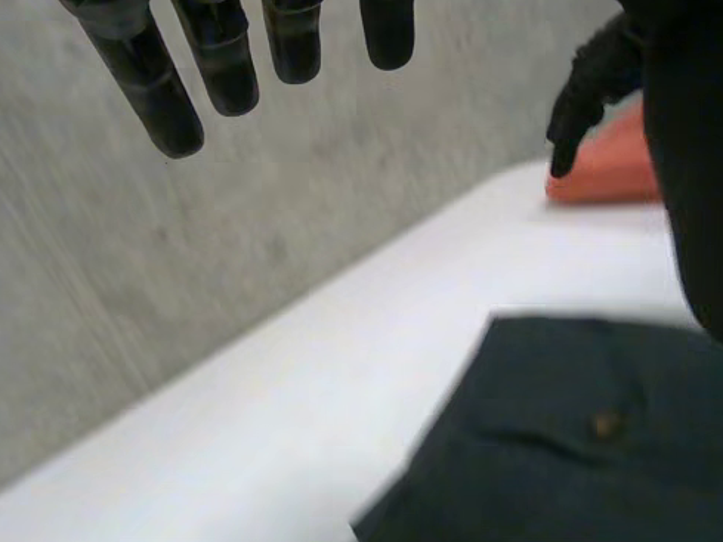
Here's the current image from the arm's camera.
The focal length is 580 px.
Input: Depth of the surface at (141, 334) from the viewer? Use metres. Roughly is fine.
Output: 0.65 m.
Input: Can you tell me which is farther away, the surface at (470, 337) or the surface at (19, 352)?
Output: The surface at (19, 352).
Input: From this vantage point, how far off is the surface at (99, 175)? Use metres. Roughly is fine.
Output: 0.62 m.
